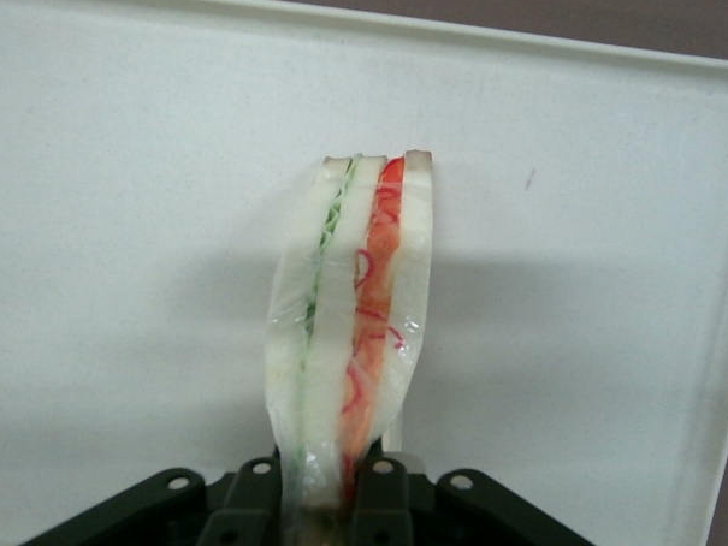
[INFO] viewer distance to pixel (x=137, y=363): 20.6 cm.
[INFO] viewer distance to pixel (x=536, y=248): 21.0 cm.
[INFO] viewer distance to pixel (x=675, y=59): 20.1 cm.
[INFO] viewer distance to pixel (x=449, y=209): 20.5 cm.
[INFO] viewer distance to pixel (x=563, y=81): 20.0 cm.
